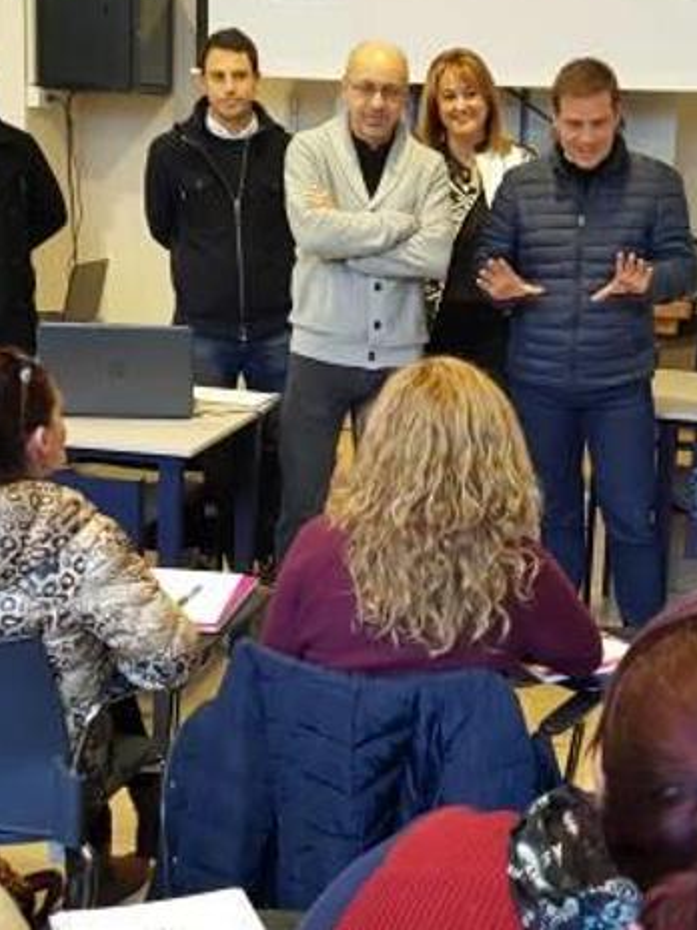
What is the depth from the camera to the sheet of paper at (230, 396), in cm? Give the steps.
Opposite edges: (193, 397), (277, 399)
True size across the line of sight ≈ 20.8 cm
Size in pixels = sqrt((277 - 193)^2 + (399 - 397)^2) = 84 px
Focal length ≈ 1640 px
Depth = focal length * true size / size in pixels = 1640 * 20.8 / 84 = 406.1 cm
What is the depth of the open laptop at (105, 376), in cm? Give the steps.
Opposite edges: (36, 355), (193, 360)
True size across the line of sight ≈ 35.8 cm
Size in pixels = sqrt((193 - 36)^2 + (360 - 355)^2) = 157 px
Depth = focal length * true size / size in pixels = 1640 * 35.8 / 157 = 374.0 cm
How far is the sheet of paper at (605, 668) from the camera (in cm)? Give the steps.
Opposite edges: (538, 683), (628, 640)
True size across the line of sight ≈ 15.2 cm
Size in pixels = sqrt((628 - 538)^2 + (683 - 640)^2) = 100 px
Depth = focal length * true size / size in pixels = 1640 * 15.2 / 100 = 249.3 cm
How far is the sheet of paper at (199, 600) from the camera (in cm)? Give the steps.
Opposite edges: (154, 575), (258, 583)
True size across the line of sight ≈ 17.6 cm
Size in pixels = sqrt((258 - 154)^2 + (583 - 575)^2) = 104 px
Depth = focal length * true size / size in pixels = 1640 * 17.6 / 104 = 277.5 cm
